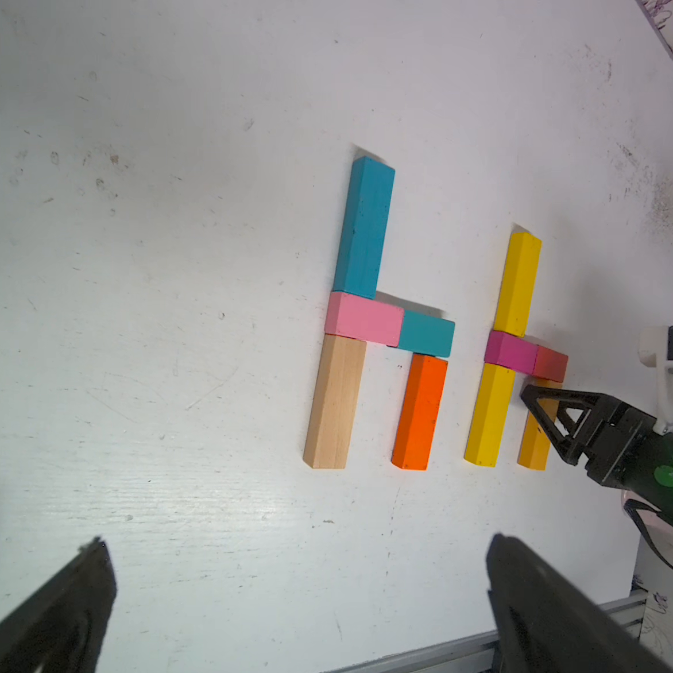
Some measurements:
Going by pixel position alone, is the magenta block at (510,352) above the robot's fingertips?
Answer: yes
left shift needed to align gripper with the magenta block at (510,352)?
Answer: no
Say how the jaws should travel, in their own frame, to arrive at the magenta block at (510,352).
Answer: right by 193 mm, down by 88 mm, forward by 261 mm
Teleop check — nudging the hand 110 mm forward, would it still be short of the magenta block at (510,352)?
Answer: yes
